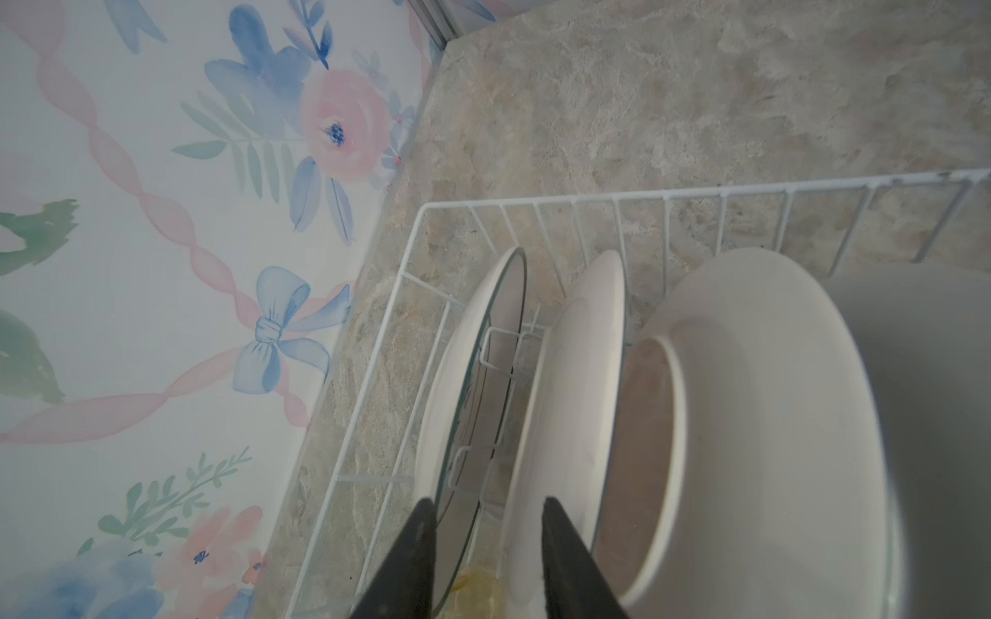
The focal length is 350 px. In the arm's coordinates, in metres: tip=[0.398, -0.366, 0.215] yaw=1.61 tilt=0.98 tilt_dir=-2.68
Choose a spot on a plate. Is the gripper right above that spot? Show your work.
Plate: at (562, 454)
Going straight down, the gripper lands at: (627, 487)
Error right in the picture ≈ 0.015 m (measured parallel to the ground, though from here the point appears left of the landing spot)
Error up in the picture ≈ 0.015 m
Picture right, in the arm's axes = (cos(yaw), sin(yaw)) = (cos(1.61), sin(1.61)) = (-0.039, 0.999)
Picture up, in the arm's axes = (-sin(yaw), cos(yaw)) = (-0.999, -0.039)
Move = error right * picture right + error up * picture up = 0.015 * (-0.039, 0.999) + 0.015 * (-0.999, -0.039) = (-0.016, 0.014) m
Target = tip + move = (0.398, -0.366) + (-0.016, 0.014) = (0.382, -0.352) m
Length of the move = sqrt((-0.016)^2 + 0.014^2) = 0.021 m
Lined up (within 0.02 m)? 0.021 >= 0.02, so no
